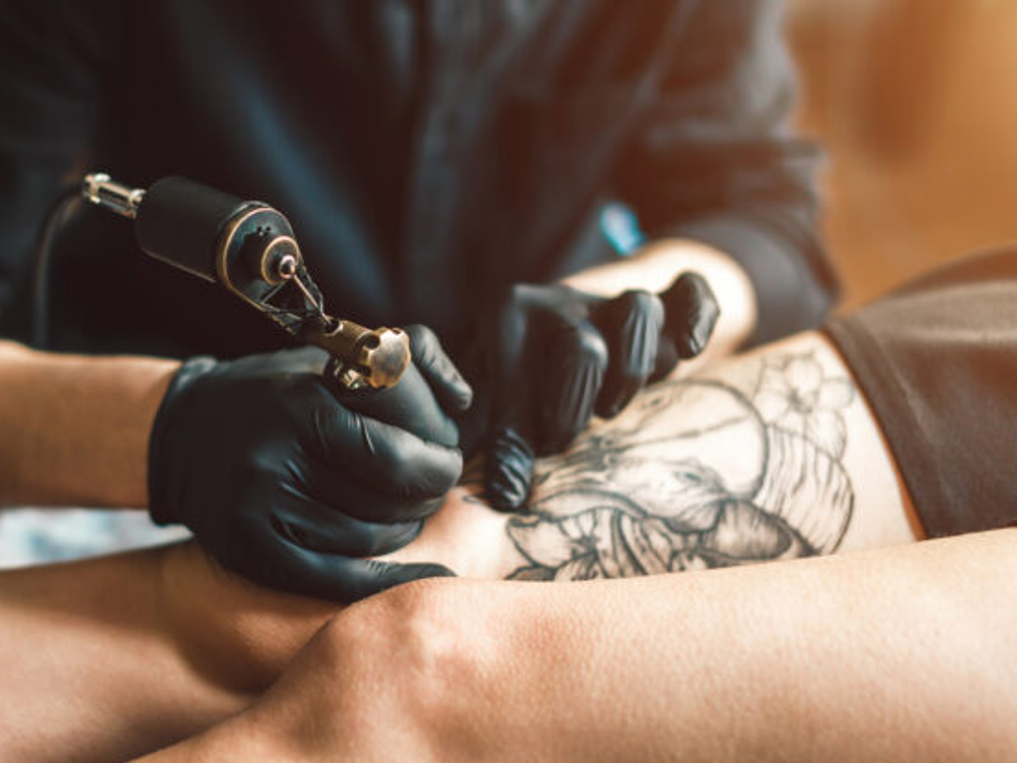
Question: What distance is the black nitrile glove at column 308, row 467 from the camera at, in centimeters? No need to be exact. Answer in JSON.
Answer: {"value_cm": 42}

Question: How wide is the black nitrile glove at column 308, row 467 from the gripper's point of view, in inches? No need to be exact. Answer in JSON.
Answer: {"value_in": 4}

